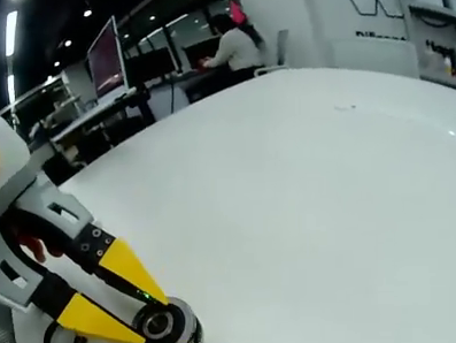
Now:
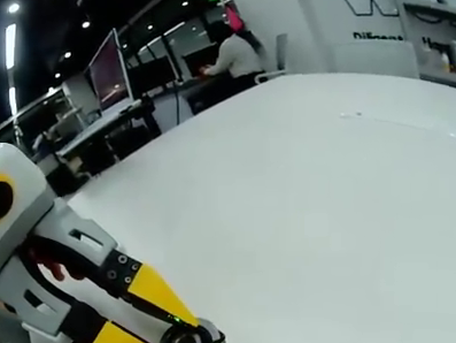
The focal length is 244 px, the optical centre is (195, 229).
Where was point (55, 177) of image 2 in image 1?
[51, 165]
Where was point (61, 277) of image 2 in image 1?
[41, 256]
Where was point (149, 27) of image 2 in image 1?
[151, 17]
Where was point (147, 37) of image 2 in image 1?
[149, 28]
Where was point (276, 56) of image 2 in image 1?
[277, 52]
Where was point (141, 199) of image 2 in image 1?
[130, 183]
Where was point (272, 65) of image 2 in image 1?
[273, 60]
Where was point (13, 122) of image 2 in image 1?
[10, 110]
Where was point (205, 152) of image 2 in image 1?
[197, 139]
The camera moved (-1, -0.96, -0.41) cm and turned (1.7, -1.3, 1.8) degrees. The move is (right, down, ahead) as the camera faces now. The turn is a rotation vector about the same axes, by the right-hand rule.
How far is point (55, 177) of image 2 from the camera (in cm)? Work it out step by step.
Same point in image 1: (51, 165)
Lens distortion: too large to triangulate
Depth ~ 311.3 cm
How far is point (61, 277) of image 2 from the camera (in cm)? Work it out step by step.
Same point in image 1: (41, 256)
Lens distortion: too large to triangulate
Depth ~ 21.1 cm
